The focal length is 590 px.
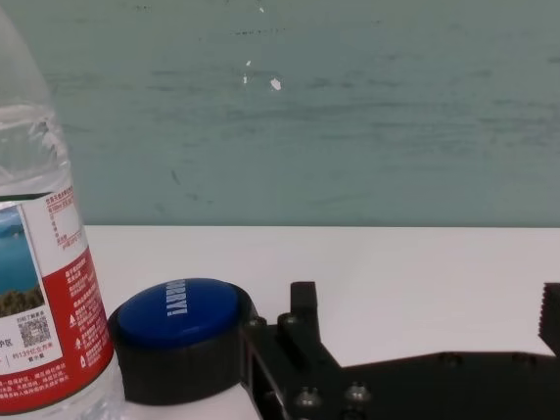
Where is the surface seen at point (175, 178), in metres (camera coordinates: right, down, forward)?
(-0.095, -0.029, 0.540)

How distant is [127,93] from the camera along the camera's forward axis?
52.5cm

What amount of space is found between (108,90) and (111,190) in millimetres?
94

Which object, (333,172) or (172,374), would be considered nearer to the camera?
(172,374)

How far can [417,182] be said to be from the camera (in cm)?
47.7

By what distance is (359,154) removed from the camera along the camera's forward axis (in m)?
0.483

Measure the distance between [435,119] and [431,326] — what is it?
0.597ft

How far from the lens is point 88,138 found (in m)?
0.552

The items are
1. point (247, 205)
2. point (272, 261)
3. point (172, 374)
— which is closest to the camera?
point (172, 374)

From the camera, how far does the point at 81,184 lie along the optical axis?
1.878 feet

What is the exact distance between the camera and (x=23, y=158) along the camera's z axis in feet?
0.731

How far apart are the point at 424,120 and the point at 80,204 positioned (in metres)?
0.335

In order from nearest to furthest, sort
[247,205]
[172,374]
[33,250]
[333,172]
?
[33,250], [172,374], [333,172], [247,205]

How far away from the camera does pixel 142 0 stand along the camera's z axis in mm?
492

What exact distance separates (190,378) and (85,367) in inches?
2.24

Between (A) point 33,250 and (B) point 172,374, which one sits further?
(B) point 172,374

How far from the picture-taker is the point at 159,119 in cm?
52.5

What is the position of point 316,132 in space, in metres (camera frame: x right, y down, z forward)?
(0.030, -0.064, 0.487)

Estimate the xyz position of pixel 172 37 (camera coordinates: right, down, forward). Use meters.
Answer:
(-0.089, -0.143, 0.495)

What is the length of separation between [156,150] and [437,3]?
0.875ft

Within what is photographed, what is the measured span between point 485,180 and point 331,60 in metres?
0.152

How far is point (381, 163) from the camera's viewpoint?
48.1 centimetres

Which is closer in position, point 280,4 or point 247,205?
point 280,4
